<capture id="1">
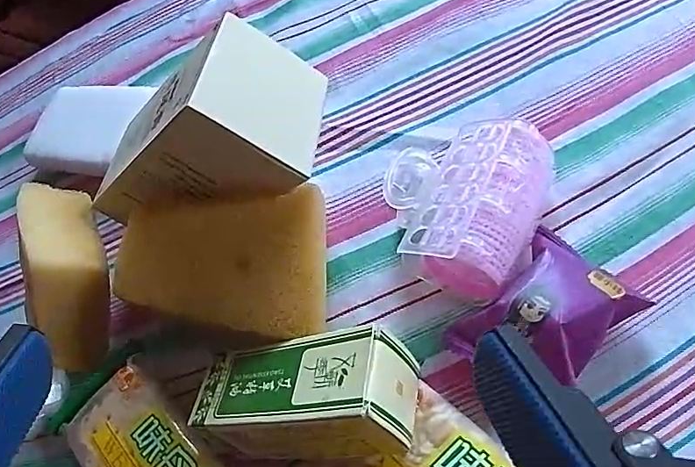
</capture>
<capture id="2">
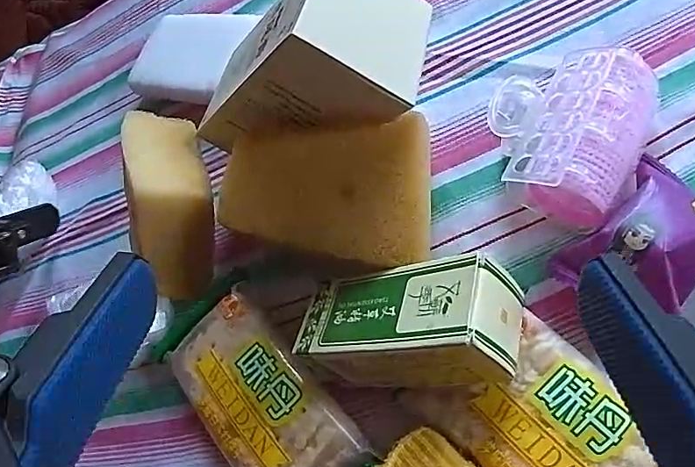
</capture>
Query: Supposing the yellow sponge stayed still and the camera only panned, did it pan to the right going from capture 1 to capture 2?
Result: no
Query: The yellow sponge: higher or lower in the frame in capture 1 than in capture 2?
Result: lower
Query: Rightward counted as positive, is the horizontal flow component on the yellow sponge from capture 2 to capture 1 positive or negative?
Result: negative
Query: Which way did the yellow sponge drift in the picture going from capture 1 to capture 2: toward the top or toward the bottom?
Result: toward the top
